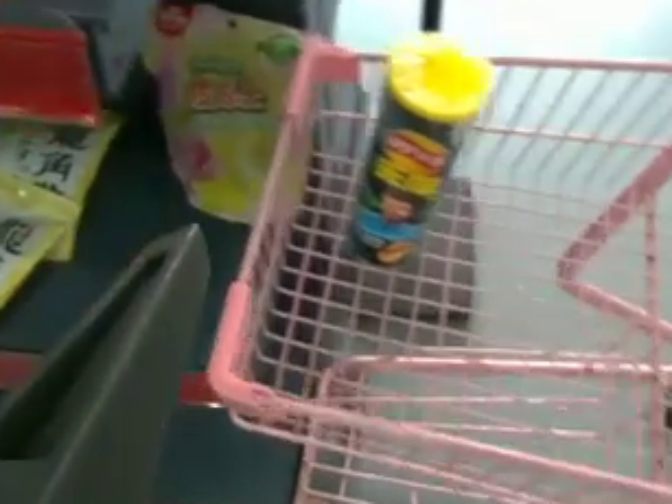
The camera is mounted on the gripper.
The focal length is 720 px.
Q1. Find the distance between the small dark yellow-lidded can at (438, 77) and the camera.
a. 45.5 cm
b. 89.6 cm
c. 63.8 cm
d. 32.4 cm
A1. a.

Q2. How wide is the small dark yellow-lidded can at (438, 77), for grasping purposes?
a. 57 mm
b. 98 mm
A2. a.

